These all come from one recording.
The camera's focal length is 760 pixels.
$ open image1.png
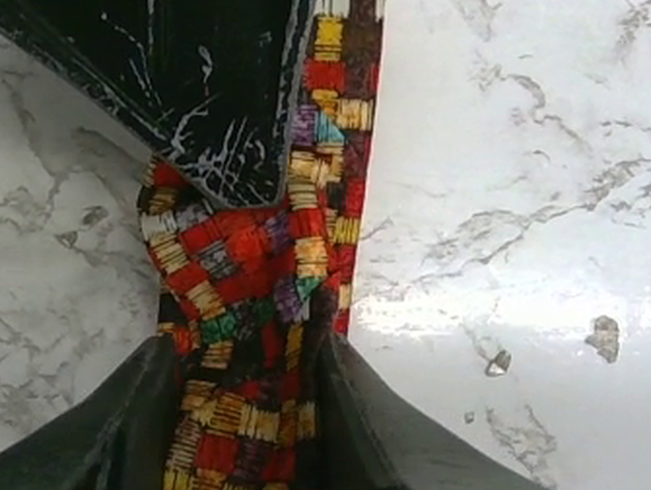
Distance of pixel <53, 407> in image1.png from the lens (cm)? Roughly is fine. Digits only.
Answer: 17
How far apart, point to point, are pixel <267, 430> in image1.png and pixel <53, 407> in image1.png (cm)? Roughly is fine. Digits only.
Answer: 6
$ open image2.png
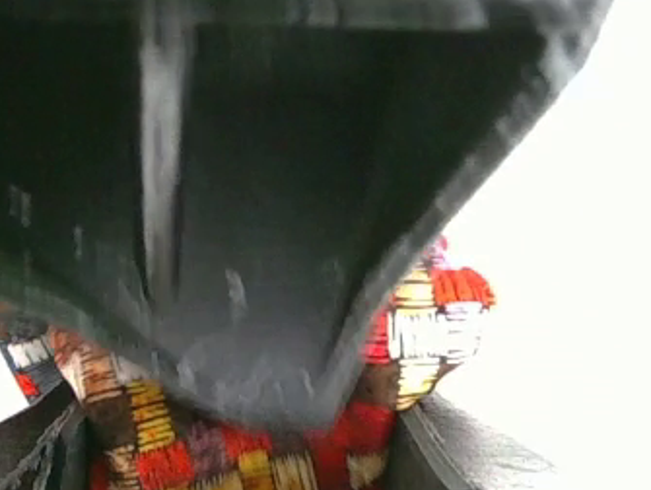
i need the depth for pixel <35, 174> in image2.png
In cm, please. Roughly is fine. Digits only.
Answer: 6
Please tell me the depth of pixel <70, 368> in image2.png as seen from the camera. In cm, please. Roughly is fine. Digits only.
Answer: 10
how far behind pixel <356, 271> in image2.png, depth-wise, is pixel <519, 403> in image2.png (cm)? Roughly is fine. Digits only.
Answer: 11
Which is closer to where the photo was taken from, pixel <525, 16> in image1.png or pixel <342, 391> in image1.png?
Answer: pixel <342, 391> in image1.png
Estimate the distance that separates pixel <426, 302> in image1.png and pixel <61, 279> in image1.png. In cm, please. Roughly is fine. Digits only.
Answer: 8
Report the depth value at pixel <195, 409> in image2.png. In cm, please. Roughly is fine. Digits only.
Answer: 10
